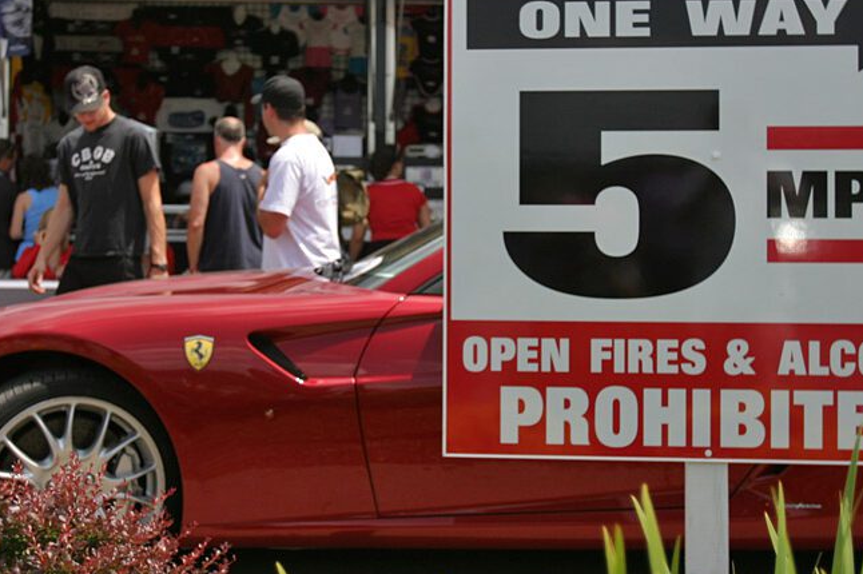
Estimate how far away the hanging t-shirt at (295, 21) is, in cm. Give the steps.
Edge pixels: (301, 5), (301, 42)
Physical span ≈ 31.0 cm
Span in the image = 42 - 5 = 37 px
Focal length ≈ 1290 px
Depth = focal length · physical span / span in the image = 1290 · 31.0 / 37 = 1080.8 cm
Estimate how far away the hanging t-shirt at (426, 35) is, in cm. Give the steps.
Edge pixels: (434, 11), (434, 60)
Physical span ≈ 40.1 cm
Span in the image = 60 - 11 = 49 px
Depth = focal length · physical span / span in the image = 1290 · 40.1 / 49 = 1055.7 cm
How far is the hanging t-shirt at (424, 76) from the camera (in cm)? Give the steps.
Edge pixels: (424, 58), (424, 96)
Physical span ≈ 31.3 cm
Span in the image = 96 - 58 = 38 px
Depth = focal length · physical span / span in the image = 1290 · 31.3 / 38 = 1062.6 cm
